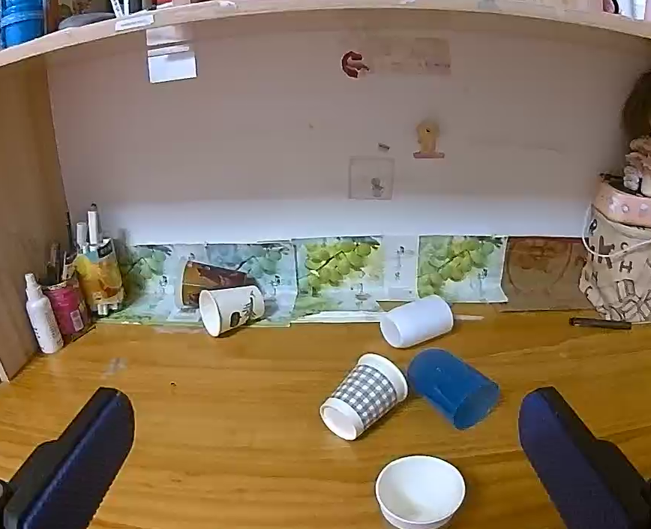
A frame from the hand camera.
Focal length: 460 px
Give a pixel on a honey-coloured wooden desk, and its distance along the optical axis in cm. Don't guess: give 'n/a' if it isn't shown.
[200, 455], 46.4 cm
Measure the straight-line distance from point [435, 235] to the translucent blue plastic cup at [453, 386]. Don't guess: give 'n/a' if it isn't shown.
Looks like 32.5 cm.
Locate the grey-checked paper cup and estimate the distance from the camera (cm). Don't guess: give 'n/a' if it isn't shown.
[365, 404], 47.1 cm
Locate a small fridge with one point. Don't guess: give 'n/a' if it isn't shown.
n/a
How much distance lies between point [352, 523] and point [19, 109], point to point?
Just about 73.2 cm.
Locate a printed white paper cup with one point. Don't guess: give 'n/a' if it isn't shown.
[229, 308]
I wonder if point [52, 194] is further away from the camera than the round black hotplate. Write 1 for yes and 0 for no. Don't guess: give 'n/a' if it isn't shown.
n/a
